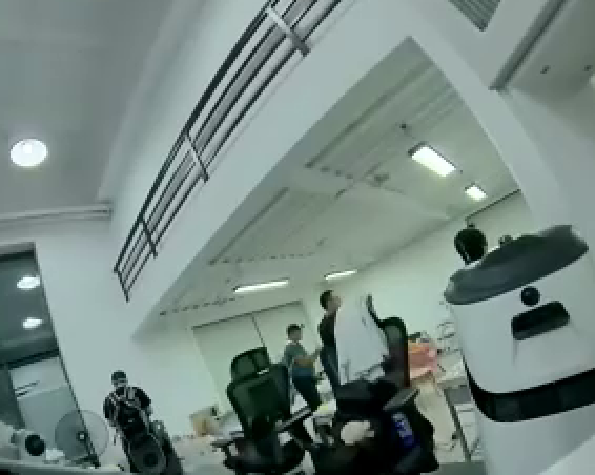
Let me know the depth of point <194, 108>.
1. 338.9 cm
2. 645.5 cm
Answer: 1
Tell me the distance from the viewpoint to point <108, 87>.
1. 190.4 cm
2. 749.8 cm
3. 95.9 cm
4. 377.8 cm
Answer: 4
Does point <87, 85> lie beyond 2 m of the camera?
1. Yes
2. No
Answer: 1
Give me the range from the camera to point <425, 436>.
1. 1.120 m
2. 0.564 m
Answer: 1
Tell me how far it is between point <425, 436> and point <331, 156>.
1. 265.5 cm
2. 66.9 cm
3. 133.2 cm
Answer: 1
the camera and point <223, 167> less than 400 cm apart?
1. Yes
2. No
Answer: 1
